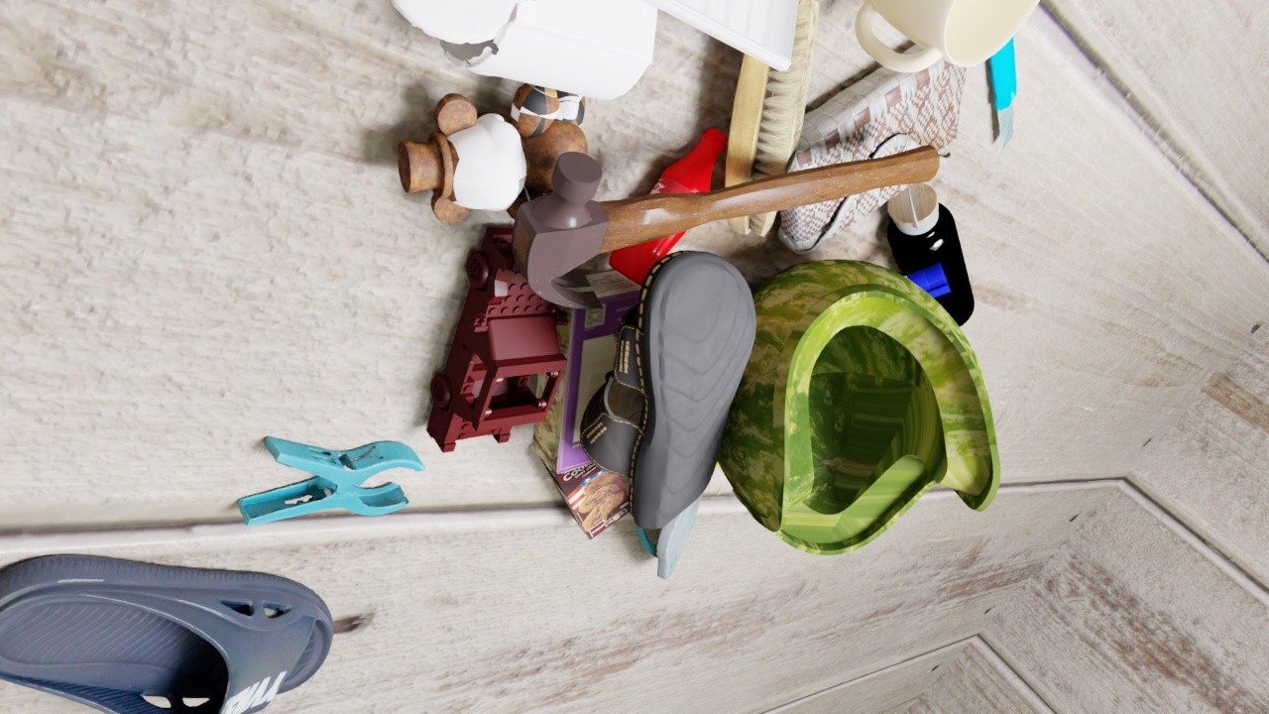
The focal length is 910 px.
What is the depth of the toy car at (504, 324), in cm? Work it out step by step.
Edge pixels: (510, 226), (443, 451)
Actual size across the view ≈ 15.9 cm
Apparent size = √((510 - 443)² + (451 - 226)²) = 235 px
Distance = focal length · actual size / apparent size = 910 · 15.9 / 235 = 61.6 cm
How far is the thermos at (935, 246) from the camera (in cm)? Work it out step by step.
Edge pixels: (920, 184), (959, 325)
Actual size across the view ≈ 14.1 cm
Apparent size = √((959 - 920)² + (325 - 184)²) = 146 px
Distance = focal length · actual size / apparent size = 910 · 14.1 / 146 = 87.9 cm
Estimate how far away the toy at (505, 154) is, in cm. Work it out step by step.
Edge pixels: (398, 167), (587, 143)
Actual size across the view ≈ 10.8 cm
Apparent size = √((587 - 398)² + (167 - 143)²) = 191 px
Distance = focal length · actual size / apparent size = 910 · 10.8 / 191 = 51.5 cm
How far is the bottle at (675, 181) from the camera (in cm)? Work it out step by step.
Edge pixels: (720, 130), (625, 277)
Actual size across the view ≈ 12.2 cm
Apparent size = √((720 - 625)² + (277 - 130)²) = 175 px
Distance = focal length · actual size / apparent size = 910 · 12.2 / 175 = 63.4 cm
